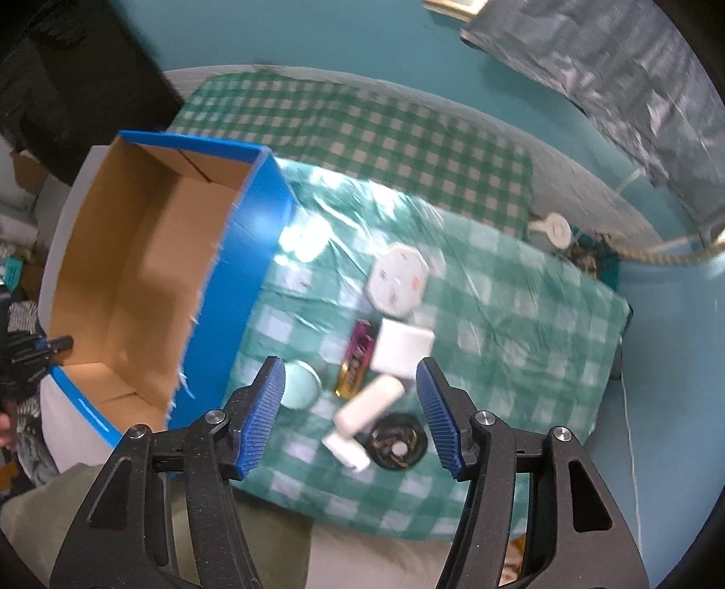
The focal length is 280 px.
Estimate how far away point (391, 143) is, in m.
0.659
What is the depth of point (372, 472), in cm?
26.2
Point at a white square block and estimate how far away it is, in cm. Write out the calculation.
Pixel: (401, 347)
Opposite edges: (395, 377), (409, 325)
Size in pixels = √((409 - 395)² + (377 - 325)²) = 54 px
Physical size ≈ 5.0 cm
Distance from the camera = focal length × physical size / size in pixels = 280 × 5.0 / 54 = 25.9 cm
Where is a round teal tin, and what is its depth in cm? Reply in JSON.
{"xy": [297, 385], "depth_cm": 21.5}
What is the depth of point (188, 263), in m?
0.293
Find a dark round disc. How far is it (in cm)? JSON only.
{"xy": [399, 444], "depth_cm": 23.9}
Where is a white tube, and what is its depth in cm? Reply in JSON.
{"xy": [367, 406], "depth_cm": 23.7}
